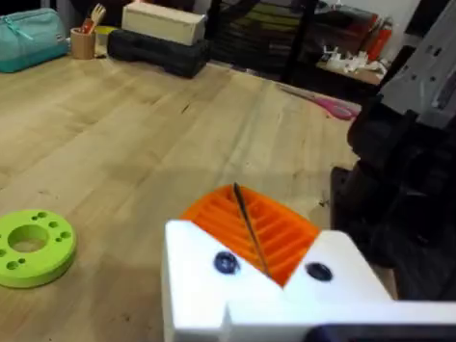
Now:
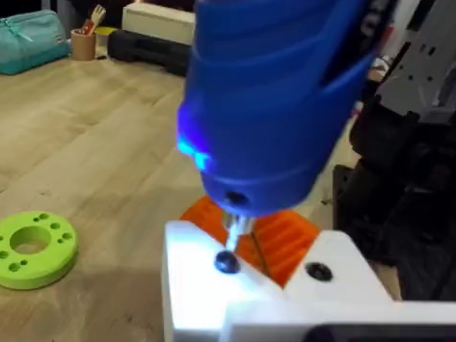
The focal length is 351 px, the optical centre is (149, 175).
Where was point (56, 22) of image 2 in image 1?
[56, 21]
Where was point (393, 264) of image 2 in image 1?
[390, 266]
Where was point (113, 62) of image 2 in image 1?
[112, 61]
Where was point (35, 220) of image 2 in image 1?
[33, 218]
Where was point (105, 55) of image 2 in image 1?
[105, 54]
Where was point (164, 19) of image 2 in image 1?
[164, 19]
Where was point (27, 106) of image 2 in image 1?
[26, 104]
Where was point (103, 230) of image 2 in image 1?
[101, 229]
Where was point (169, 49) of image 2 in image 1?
[168, 49]
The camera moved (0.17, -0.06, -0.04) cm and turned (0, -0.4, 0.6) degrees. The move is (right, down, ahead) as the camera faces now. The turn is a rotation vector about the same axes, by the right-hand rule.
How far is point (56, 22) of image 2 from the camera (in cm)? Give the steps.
In image 1: (56, 21)
Lens distortion: small
Without the rotation = (56, 21) rotated by (0, 0.4, -0.6) degrees = (57, 22)
Parallax in x = 57 − 56 = 1 px, too small to triangulate
Estimated depth ≈ 82.0 cm
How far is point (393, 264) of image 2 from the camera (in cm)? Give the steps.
In image 1: (390, 266)
Lens distortion: small
Without the rotation = (390, 266) rotated by (0, 0.4, -0.6) degrees = (395, 264)
Parallax in x = 395 − 393 = 2 px, too small to triangulate
Estimated depth ≈ 41.1 cm
